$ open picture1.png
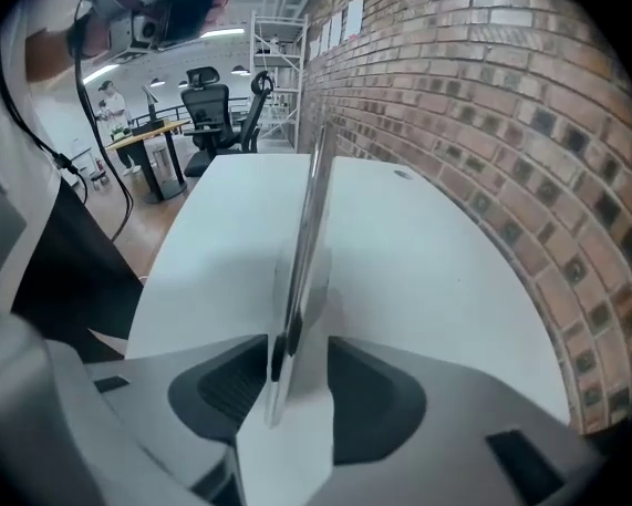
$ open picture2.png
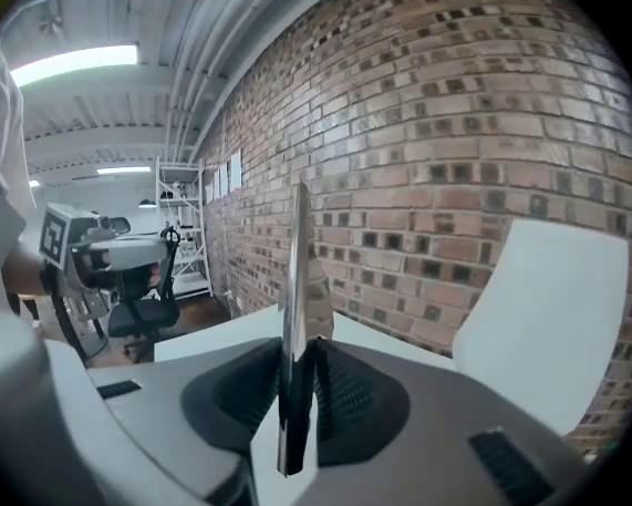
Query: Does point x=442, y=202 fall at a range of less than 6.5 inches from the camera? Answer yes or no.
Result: No.
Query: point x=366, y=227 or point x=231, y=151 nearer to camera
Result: Point x=366, y=227.
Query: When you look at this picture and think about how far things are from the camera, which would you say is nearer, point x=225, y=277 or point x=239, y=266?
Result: Point x=239, y=266.
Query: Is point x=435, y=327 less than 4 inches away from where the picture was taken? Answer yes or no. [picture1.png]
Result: No.
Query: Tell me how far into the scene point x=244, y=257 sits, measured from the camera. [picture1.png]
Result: 6.5 inches.
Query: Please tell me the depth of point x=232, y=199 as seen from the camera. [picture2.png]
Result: 46.5 inches.
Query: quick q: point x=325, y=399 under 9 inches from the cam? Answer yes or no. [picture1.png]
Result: Yes.
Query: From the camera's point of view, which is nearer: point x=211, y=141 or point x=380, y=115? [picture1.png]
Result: Point x=380, y=115.
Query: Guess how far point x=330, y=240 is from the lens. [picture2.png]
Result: 24.0 inches.
